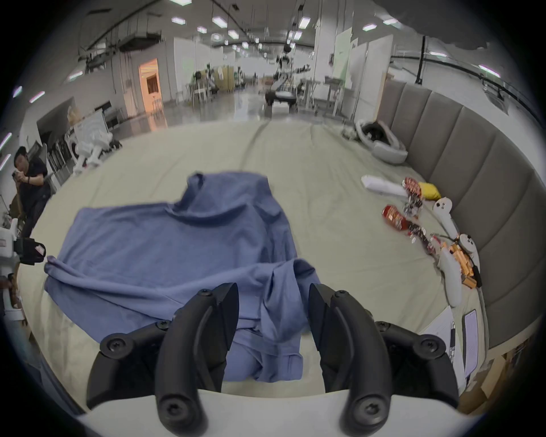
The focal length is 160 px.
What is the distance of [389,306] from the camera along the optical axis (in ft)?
0.60

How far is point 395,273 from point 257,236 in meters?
0.24

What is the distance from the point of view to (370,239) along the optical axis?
10.39 inches

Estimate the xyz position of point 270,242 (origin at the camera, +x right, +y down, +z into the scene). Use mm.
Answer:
(-4, 34, 236)

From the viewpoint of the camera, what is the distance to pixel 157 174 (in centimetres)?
37.9

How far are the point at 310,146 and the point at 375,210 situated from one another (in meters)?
0.32

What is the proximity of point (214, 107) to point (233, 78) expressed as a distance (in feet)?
8.46

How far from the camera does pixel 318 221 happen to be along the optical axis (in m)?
0.29

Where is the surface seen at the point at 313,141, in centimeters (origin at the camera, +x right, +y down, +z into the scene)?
(14.7, -28.3, 53.7)

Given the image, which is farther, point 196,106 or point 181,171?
point 196,106

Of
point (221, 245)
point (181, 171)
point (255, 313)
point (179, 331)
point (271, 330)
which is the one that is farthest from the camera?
point (181, 171)

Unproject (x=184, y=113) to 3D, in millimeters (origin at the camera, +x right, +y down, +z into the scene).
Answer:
(-2438, -2901, 3389)

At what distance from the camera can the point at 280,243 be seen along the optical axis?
24.5 centimetres

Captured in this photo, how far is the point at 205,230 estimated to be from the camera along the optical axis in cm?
25.8

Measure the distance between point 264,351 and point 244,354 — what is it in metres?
0.02

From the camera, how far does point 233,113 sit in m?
2.90

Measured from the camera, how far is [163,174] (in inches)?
14.92

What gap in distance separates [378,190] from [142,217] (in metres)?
0.55

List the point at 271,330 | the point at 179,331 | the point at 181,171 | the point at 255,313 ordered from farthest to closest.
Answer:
the point at 181,171
the point at 255,313
the point at 271,330
the point at 179,331

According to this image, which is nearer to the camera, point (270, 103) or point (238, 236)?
point (238, 236)

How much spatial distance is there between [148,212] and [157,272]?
0.476 feet

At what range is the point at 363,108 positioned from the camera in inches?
83.10

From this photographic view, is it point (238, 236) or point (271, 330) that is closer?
point (271, 330)
